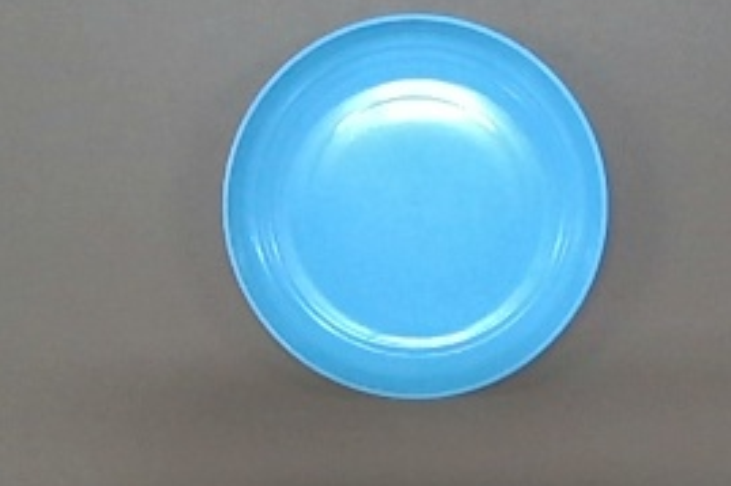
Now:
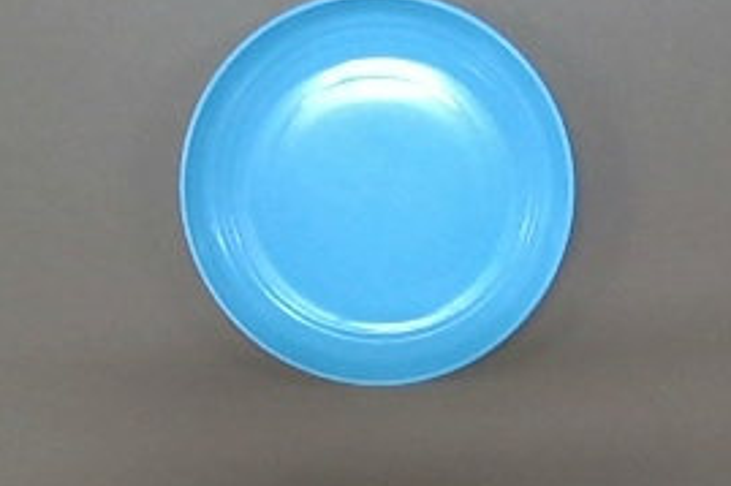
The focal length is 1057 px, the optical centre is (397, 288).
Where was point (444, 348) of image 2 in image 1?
[475, 364]
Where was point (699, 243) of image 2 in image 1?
[727, 268]
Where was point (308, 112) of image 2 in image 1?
[349, 130]
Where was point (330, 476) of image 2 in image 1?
out of view
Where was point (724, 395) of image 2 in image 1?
out of view
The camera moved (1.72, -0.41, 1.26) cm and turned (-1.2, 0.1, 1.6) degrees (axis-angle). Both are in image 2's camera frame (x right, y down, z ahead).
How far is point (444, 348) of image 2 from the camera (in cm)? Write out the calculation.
Match in image 1: (475, 364)
Lens distortion: small
Corrected for the turn = (475, 364) rotated by (1.2, -0.1, -1.6) degrees = (475, 340)
Parallax in x = 475 - 444 = 31 px
Pixels from centre = 475 - 397 = 78 px
Depth = (focal length * move right - pixels from centre * move ahead) / parallax = (1057 * 1.72 - 78 * 1.26) / 31 = (1818.04 - 98.28) / 31 = 1719.76 / 31 = 55.5 cm
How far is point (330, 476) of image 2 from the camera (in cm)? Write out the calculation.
Match in image 1: out of view, so can't triangulate
Depth by eye ≈ 57.5 cm
